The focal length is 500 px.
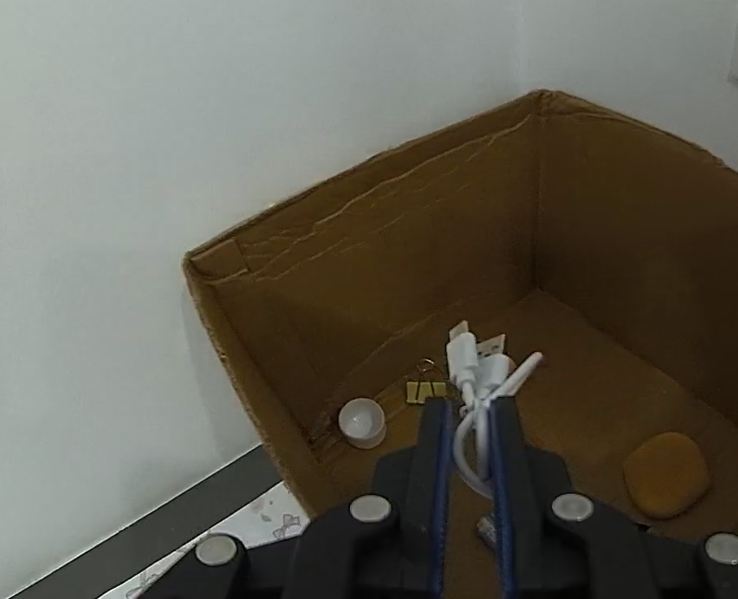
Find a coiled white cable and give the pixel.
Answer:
(478,395)

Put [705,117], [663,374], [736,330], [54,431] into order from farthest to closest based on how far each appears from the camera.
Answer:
[663,374] → [54,431] → [736,330] → [705,117]

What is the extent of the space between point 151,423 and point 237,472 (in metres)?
0.10

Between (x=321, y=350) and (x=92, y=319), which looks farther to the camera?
(x=321, y=350)

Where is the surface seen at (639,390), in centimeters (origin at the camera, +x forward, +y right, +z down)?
(36.1, 21.8, 7.8)

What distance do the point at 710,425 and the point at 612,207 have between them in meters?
0.20

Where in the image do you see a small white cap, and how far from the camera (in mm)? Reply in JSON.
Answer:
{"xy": [362, 421], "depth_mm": 378}

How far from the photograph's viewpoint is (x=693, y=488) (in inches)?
11.20

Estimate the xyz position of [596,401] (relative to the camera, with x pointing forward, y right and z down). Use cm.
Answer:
(36.8, 18.0, 8.5)

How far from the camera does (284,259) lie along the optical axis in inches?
11.77

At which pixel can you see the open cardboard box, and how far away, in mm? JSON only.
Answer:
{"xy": [621, 200], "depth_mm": 314}

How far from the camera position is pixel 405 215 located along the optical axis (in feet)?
1.09

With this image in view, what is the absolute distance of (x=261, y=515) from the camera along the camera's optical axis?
38.3cm

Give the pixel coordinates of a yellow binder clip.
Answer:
(425, 391)

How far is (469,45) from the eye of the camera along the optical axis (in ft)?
1.00

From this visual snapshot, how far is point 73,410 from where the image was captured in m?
0.30

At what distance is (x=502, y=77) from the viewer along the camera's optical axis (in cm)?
33.7

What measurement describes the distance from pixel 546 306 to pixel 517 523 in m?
0.40

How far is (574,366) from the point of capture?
39.5 centimetres

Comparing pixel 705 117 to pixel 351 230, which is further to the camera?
pixel 351 230

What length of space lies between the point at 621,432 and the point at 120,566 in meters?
0.45
